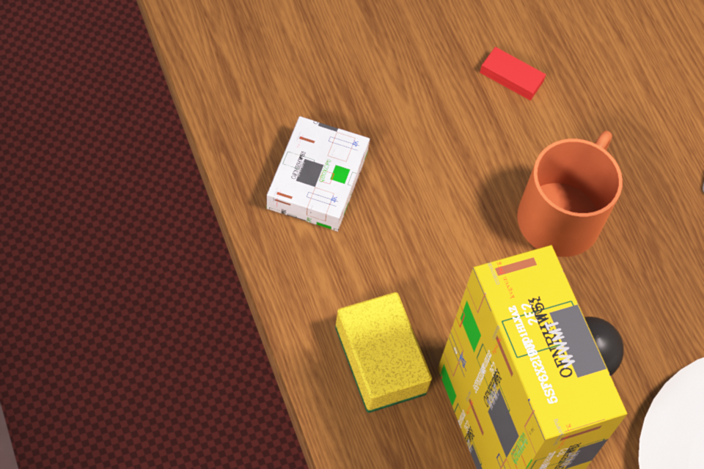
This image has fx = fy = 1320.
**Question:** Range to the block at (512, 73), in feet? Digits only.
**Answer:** 4.2

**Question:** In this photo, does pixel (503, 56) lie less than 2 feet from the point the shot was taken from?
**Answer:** No

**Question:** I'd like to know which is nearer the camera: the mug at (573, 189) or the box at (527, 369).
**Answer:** box

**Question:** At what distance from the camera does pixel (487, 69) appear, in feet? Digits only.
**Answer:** 4.2

